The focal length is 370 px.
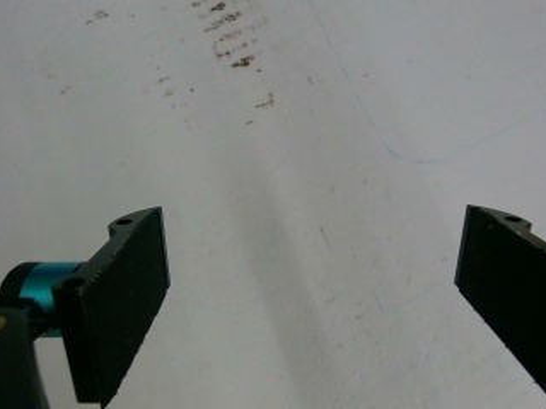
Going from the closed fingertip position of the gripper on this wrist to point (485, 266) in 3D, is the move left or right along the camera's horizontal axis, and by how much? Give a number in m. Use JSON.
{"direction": "right", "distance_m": 0.044}

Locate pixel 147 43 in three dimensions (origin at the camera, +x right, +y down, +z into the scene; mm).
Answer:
(-85, -110, 251)

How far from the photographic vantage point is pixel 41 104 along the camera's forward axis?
24.0cm

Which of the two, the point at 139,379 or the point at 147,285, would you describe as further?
the point at 139,379

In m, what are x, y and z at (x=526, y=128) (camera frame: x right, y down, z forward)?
(0.178, -0.053, 0.259)

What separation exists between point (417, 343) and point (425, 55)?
19.7 cm

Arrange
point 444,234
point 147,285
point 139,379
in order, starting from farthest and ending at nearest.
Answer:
point 444,234
point 139,379
point 147,285

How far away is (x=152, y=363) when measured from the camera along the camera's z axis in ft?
0.718

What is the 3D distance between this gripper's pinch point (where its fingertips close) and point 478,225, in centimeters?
4.8

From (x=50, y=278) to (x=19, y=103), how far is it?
22.0 centimetres

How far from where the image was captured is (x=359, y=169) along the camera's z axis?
0.808 feet

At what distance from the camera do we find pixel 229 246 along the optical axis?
233mm

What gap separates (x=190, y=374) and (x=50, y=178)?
150mm

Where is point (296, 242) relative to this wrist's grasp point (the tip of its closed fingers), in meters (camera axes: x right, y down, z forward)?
(0.006, 0.016, 0.123)

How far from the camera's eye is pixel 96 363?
6.6 centimetres

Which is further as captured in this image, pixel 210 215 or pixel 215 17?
pixel 215 17

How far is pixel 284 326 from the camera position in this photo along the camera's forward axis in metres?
0.227

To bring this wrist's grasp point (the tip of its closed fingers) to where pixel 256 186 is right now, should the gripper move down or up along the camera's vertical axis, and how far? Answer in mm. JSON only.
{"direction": "up", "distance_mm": 20}

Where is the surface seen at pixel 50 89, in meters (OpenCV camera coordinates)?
(-0.147, -0.076, 0.242)

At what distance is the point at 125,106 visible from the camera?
24.3cm

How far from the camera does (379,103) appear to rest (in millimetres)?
255

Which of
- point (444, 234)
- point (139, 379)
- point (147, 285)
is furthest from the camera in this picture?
point (444, 234)

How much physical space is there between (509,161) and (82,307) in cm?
27.8

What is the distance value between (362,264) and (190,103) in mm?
155

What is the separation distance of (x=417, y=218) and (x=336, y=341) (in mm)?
95

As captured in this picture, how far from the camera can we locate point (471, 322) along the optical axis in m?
0.235

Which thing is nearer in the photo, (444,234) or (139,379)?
(139,379)
